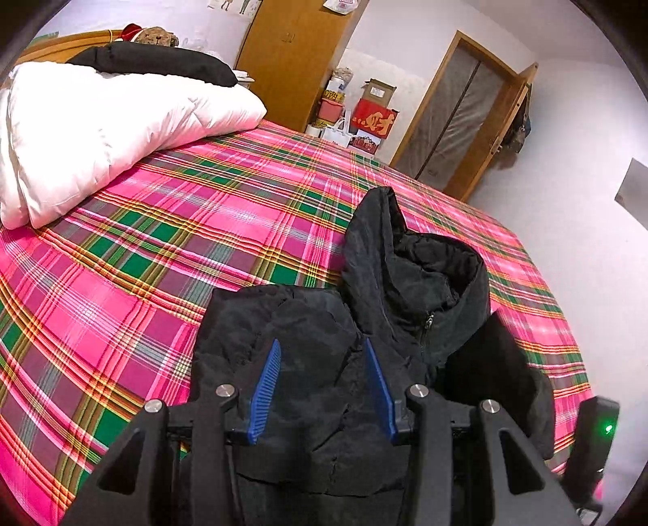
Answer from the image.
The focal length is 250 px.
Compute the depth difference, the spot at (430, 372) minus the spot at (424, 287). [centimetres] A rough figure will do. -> -9 centimetres.
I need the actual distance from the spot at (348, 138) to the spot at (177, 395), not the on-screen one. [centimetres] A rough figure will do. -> 236 centimetres.
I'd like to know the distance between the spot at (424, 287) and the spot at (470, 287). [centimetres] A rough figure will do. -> 8 centimetres.
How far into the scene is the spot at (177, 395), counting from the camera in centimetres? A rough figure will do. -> 19 centimetres.
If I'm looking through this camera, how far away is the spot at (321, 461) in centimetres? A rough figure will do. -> 16 centimetres.
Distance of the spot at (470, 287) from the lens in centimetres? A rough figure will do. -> 34 centimetres.
